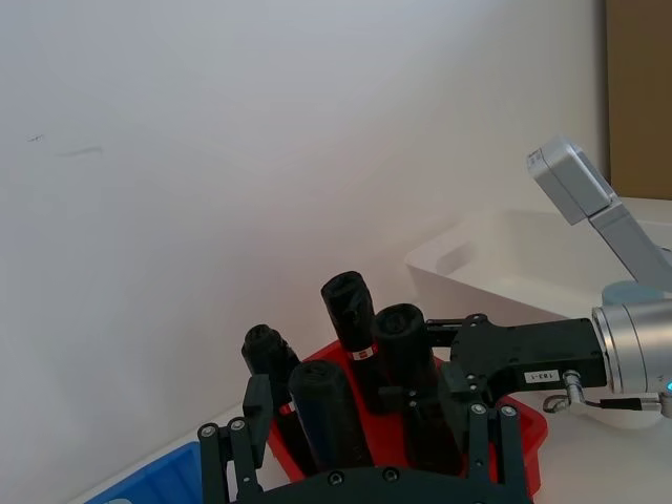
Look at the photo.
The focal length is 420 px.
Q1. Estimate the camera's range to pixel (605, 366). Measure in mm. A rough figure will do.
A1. 250mm from the camera.

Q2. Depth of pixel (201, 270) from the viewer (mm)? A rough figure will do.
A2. Looks like 483mm.

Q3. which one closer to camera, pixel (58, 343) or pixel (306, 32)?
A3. Looks like pixel (58, 343).

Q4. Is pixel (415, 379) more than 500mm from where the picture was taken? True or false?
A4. false

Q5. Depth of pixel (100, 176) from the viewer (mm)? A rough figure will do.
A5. Its depth is about 419mm.

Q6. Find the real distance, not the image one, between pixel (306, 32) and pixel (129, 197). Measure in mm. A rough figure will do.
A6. 283mm or so.

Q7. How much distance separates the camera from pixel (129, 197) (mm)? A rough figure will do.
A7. The camera is 435mm from pixel (129, 197).

